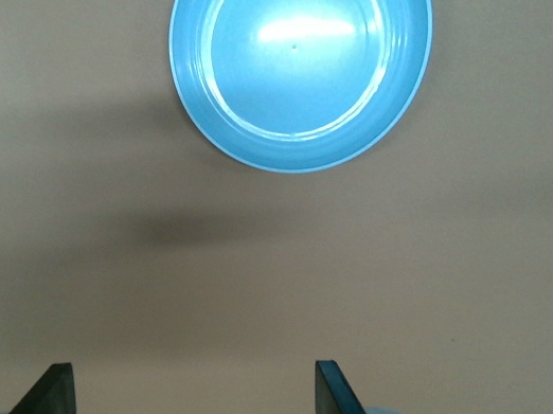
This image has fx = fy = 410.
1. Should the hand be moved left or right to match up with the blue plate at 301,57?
right
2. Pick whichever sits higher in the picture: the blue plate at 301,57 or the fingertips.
the blue plate at 301,57
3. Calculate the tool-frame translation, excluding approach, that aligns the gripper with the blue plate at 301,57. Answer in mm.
right: 76 mm, up: 168 mm
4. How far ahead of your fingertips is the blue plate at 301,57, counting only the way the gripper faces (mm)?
186 mm
